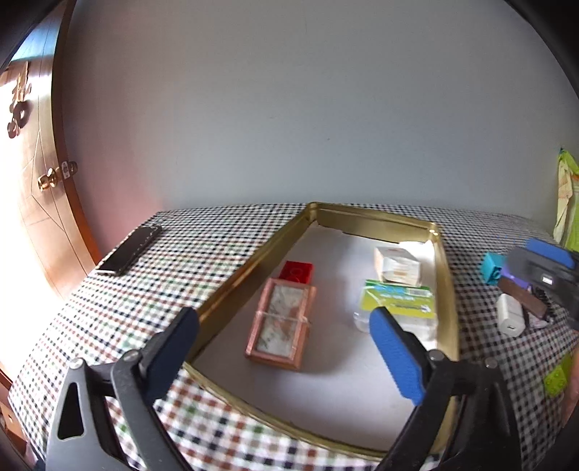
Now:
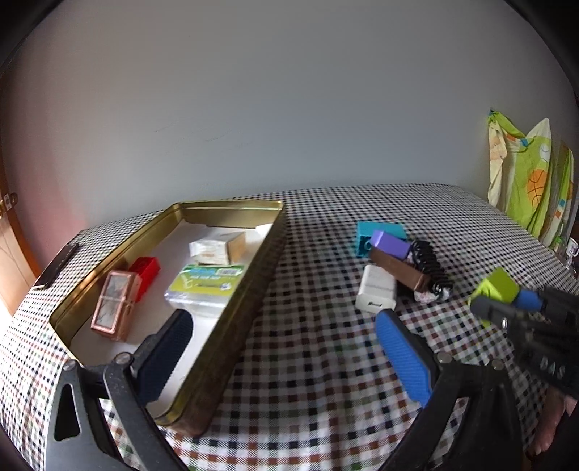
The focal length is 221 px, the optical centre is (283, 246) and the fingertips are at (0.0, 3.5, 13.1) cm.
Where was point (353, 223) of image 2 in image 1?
[472, 249]
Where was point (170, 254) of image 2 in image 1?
[318, 262]
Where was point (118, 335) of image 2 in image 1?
[297, 364]
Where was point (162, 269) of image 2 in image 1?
[314, 279]
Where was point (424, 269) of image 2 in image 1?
[542, 301]
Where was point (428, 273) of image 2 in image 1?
[547, 305]
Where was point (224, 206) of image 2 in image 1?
[357, 213]
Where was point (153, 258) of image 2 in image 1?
[309, 264]
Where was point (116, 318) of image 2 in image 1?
[295, 343]
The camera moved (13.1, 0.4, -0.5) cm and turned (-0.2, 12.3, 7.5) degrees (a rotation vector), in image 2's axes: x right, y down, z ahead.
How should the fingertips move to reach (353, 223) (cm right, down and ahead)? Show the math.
Same point in image 1: (472, 249)
Lens distortion: too large to triangulate
Estimated depth ≈ 31.7 cm
Right of the camera ≈ 10.4 cm
Down from the camera ≈ -3.4 cm
Offset = (right, down, depth) - fingertips = (10.4, -3.4, 31.7) - (0.0, 3.5, 13.1) = (10.4, -6.9, 18.6) cm
Is that point where the fingertips would close? no
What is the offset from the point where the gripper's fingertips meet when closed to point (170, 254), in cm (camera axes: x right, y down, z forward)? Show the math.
Same point in image 1: (318, 262)
Lens distortion: too large to triangulate
Estimated depth ≈ 25.0 cm
Right of the camera ≈ -14.1 cm
Down from the camera ≈ 1.1 cm
Offset = (right, down, depth) - fingertips = (-14.1, 1.1, 25.0) - (0.0, 3.5, 13.1) = (-14.1, -2.4, 11.9) cm
Is that point where the fingertips would close? no
